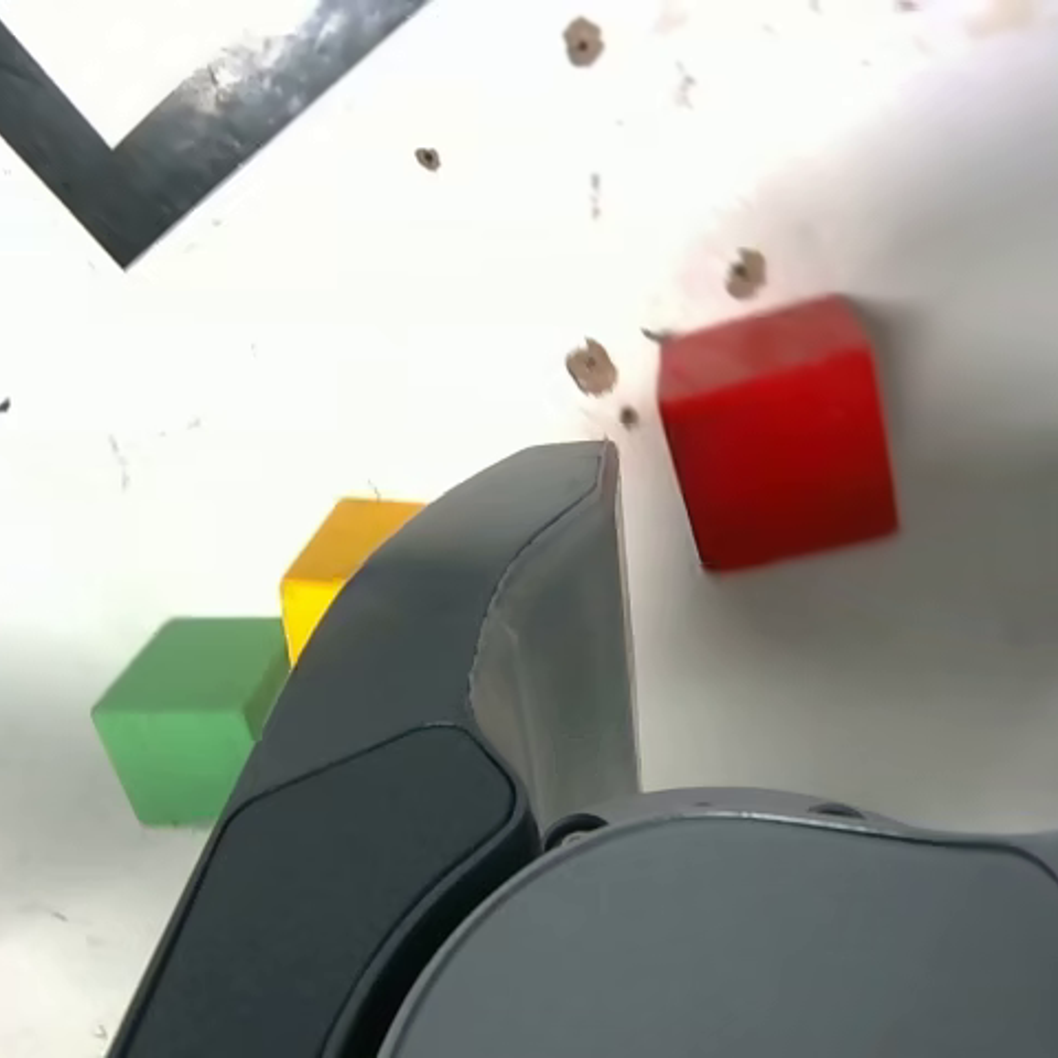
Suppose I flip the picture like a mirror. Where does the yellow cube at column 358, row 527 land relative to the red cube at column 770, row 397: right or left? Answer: right
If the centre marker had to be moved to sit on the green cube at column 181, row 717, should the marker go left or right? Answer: left
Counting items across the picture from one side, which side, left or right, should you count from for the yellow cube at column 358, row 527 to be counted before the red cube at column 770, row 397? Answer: left
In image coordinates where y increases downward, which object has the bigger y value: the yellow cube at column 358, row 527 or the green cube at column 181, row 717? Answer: the green cube
